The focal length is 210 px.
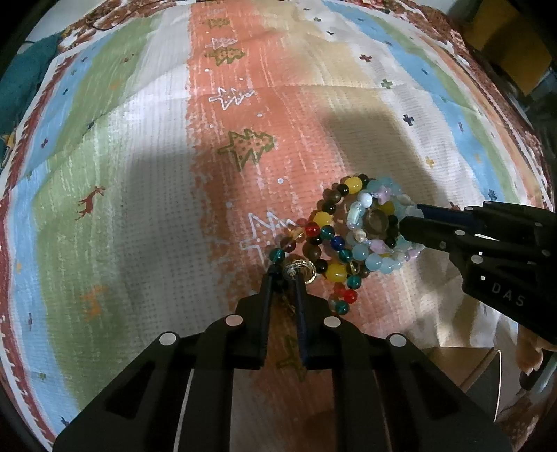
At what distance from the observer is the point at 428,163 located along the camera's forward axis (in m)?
0.18

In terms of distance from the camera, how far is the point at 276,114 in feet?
0.54

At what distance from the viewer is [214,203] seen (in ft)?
0.45

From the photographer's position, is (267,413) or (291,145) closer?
(267,413)

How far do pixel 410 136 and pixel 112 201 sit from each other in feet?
0.94

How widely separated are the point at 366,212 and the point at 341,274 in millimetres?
52

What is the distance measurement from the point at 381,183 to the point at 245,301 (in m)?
0.13

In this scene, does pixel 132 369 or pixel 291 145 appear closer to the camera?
pixel 132 369

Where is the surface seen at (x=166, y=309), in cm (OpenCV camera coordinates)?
(-7.3, 5.0, 11.4)

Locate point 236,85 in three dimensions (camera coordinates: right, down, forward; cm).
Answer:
(-4.4, -13.9, 16.9)

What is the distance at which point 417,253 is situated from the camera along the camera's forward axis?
0.13 m

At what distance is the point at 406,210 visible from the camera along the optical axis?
141 mm

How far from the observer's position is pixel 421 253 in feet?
0.50

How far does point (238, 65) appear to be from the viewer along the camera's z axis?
173 millimetres

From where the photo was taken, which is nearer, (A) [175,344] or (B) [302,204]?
(A) [175,344]

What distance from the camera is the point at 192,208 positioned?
0.437ft

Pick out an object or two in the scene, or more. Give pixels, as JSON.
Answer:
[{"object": "small gold-and-silver charm", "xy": [302, 269]}, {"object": "multicoloured glass-bead bracelet", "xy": [324, 236]}, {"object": "yellow-and-dark bead bracelet", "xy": [343, 190]}]

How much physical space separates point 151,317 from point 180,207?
77 millimetres
